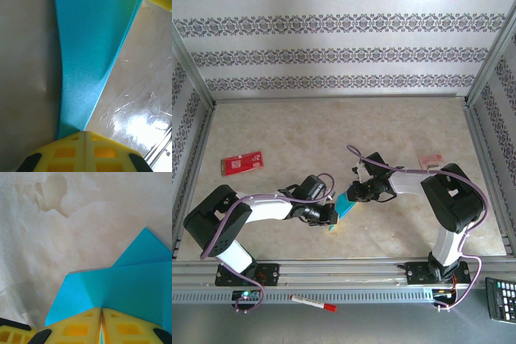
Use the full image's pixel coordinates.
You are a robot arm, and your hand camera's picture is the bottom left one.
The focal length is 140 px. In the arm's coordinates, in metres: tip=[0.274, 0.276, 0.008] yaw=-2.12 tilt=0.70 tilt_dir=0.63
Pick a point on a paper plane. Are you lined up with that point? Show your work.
Paper plane: pixel (159, 288)
Spot straight below the gripper: (105, 314)
Offset right in the image ≈ 0.034 m
Offset up in the image ≈ 0.028 m
Image right, in the arm's axes = (cos(yaw), sin(yaw)) = (cos(-2.12), sin(-2.12)) = (-0.522, -0.853)
Image up, in the arm's axes = (-sin(yaw), cos(yaw)) = (0.853, -0.522)
Move = offset right × image right + offset up × image up = 0.034 × (-0.522, -0.853) + 0.028 × (0.853, -0.522) = (0.006, -0.044) m
Target = tip + move = (0.274, 0.276) + (0.006, -0.044) = (0.280, 0.232) m
Distance to move = √(0.006² + (-0.044)²) = 0.044 m
Lined up (within 0.02 m)? 0.044 ≥ 0.02, so no
